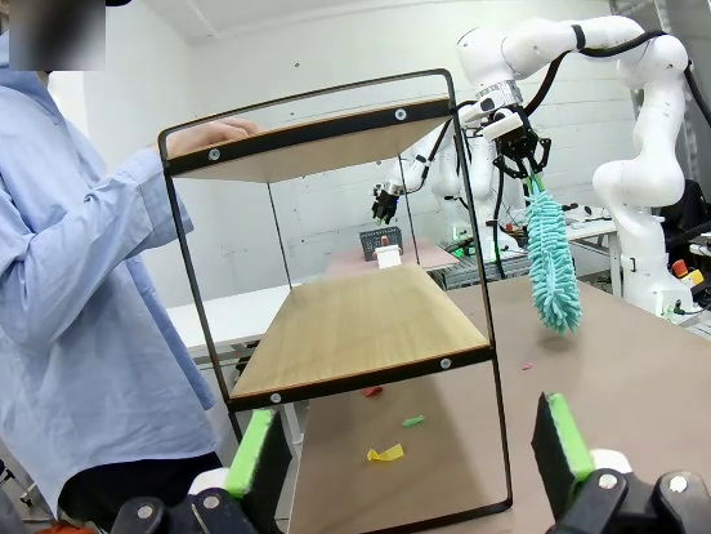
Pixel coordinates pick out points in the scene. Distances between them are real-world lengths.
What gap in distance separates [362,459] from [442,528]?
0.496 feet

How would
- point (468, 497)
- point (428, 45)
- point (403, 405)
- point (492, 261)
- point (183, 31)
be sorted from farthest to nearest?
point (428, 45) > point (183, 31) > point (492, 261) > point (403, 405) > point (468, 497)

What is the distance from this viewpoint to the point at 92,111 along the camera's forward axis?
5.935 ft

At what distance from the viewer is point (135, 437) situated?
49.5 centimetres

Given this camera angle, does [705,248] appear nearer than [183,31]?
Yes

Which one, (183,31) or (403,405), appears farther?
(183,31)

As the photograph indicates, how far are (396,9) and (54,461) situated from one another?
3.94 meters

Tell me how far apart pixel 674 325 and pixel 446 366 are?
20.84 inches

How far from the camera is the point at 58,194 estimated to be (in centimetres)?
45.6

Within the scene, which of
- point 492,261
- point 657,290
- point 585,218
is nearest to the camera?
point 657,290

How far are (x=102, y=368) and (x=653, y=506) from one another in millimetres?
546

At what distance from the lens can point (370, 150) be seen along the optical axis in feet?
1.27

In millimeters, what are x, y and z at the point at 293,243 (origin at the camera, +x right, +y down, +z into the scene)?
(-491, -187, 3646)

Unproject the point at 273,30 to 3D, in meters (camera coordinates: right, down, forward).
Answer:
(-0.684, -1.938, 3.472)

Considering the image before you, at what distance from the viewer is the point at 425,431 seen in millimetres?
522

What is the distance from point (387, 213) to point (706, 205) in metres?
2.02

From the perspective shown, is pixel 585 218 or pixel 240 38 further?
pixel 240 38

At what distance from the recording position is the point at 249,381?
35.2cm

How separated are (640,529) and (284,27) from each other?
157.62 inches

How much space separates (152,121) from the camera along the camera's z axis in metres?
2.53

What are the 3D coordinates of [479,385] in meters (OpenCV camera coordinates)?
(0.169, 0.161, 0.610)

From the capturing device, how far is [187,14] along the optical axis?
116.73 inches

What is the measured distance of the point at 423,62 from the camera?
3.55 m
